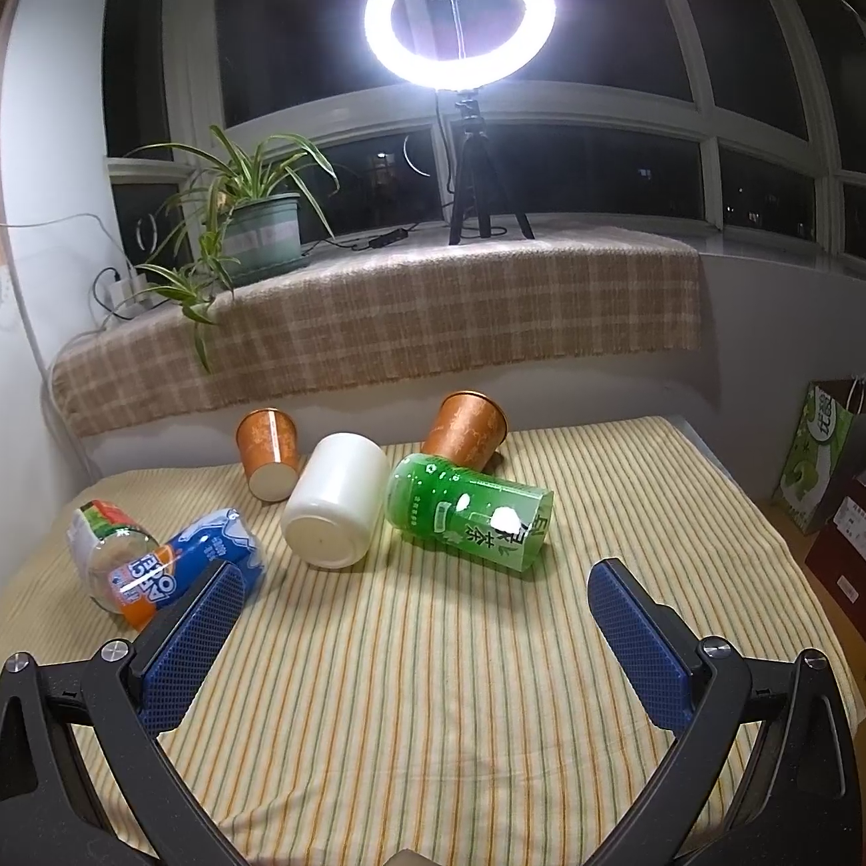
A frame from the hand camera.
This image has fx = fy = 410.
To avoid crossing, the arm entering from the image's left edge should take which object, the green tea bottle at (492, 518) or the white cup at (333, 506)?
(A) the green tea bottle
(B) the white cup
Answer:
(B)
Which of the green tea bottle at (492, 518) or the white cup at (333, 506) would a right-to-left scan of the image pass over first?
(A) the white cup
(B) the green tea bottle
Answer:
(B)
